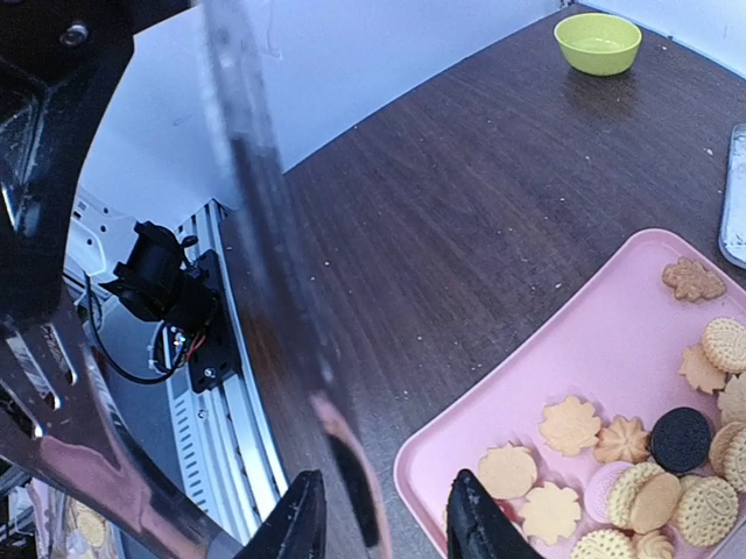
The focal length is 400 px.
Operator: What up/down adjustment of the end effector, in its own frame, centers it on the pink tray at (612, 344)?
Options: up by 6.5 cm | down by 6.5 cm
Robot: down by 6.5 cm
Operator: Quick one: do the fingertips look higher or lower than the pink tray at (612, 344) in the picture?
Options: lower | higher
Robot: lower
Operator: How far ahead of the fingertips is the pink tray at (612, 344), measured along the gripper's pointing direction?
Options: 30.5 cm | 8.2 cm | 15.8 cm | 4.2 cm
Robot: 15.8 cm
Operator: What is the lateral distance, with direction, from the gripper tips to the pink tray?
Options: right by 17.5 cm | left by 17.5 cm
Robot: right by 17.5 cm
